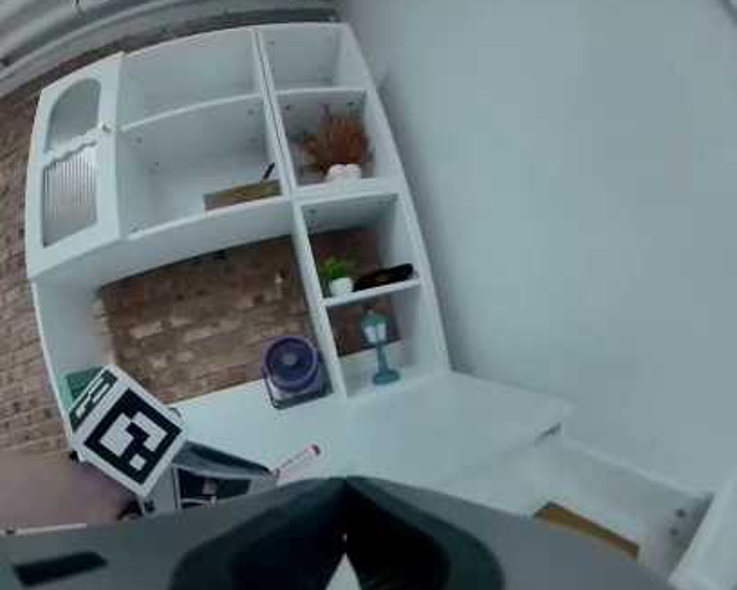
<question>The surface at [427, 484] — depth? Measure in meters. Just the number.</question>
<answer>0.278</answer>
<question>I'm checking: the surface at [546, 230] further than 0.4 meters from the camera? Reply YES or NO.</question>
<answer>YES.</answer>
<question>i need the depth for the surface at [100, 331]
Measure in meters. Just the number.</question>
<answer>0.670</answer>
<question>Give me the direct distance from the surface at [277, 278] to the surface at [156, 354]. Measure in meters. Just the number.</question>
<answer>0.481</answer>
<question>Which object lies further away from the lens, the surface at [553, 282] or the surface at [174, 489]?</question>
<answer>surface at [553, 282]</answer>
<question>depth of the surface at [277, 278]
Measure in meters. Just the number.</question>
<answer>0.890</answer>
